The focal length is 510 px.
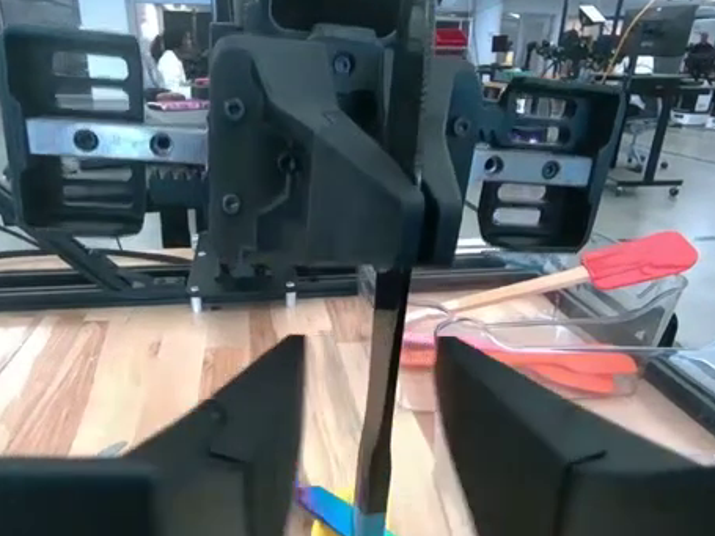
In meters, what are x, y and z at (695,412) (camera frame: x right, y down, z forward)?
(0.276, 0.119, 0.436)

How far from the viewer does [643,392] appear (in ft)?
1.534

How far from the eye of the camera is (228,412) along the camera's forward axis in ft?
0.228

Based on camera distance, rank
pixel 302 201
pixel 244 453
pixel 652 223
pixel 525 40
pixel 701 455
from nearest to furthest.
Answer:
pixel 244 453
pixel 302 201
pixel 701 455
pixel 652 223
pixel 525 40

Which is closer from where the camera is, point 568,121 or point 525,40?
point 568,121

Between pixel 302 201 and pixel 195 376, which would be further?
pixel 195 376

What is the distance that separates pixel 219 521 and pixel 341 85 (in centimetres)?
12.9

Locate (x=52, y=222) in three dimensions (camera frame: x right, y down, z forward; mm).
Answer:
(-94, -14, 151)

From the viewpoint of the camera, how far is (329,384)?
1.476ft

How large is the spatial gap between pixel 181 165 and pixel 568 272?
0.414 metres

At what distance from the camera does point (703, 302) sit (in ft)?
8.694

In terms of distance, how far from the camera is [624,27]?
443.4cm

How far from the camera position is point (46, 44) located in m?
0.131

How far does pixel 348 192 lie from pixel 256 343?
0.428m

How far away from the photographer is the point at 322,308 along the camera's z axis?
58.4 cm

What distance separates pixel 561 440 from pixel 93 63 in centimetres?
15.2

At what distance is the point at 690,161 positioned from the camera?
5.407 meters

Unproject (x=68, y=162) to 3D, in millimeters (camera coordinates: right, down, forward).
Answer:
(-89, -32, 151)

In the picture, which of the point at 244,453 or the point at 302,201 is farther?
the point at 302,201

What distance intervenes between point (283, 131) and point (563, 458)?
0.096 meters

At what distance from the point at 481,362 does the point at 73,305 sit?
0.571m

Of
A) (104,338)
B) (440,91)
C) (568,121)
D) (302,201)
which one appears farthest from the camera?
(104,338)

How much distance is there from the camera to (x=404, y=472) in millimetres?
361
